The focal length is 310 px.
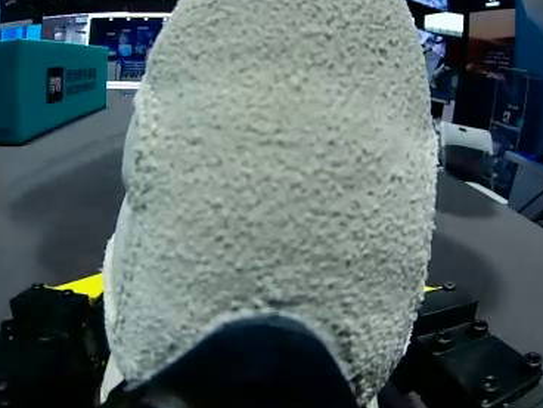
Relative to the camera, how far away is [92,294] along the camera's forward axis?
0.252 feet

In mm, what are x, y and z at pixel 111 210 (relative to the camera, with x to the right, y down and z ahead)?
(-117, 8, 209)

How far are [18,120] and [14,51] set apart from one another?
0.297 ft

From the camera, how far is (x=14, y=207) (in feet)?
0.586

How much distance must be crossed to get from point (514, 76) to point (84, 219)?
260.4 cm

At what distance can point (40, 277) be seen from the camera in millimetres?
128

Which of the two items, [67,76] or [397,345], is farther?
[67,76]

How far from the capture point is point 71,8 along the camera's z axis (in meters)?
3.587

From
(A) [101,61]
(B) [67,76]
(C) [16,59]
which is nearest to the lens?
(C) [16,59]

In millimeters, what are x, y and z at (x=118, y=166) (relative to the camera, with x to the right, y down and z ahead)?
(-157, -35, 293)

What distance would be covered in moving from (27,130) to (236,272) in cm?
42.2

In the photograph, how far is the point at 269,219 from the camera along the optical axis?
51 mm

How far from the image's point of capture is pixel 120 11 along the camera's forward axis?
3921 millimetres

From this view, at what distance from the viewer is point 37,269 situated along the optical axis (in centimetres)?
13.2

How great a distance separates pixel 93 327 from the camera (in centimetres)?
6.9

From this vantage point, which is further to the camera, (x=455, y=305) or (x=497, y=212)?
(x=497, y=212)

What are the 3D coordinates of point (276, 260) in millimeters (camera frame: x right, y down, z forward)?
(1, 9, 51)

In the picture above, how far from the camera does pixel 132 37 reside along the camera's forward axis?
14.007 feet

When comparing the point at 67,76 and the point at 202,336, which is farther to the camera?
the point at 67,76

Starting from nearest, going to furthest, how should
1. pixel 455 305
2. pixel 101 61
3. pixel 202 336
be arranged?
pixel 202 336
pixel 455 305
pixel 101 61

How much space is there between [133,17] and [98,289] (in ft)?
18.073

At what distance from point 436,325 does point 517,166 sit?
3.956 feet

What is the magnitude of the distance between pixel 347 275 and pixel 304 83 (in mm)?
34
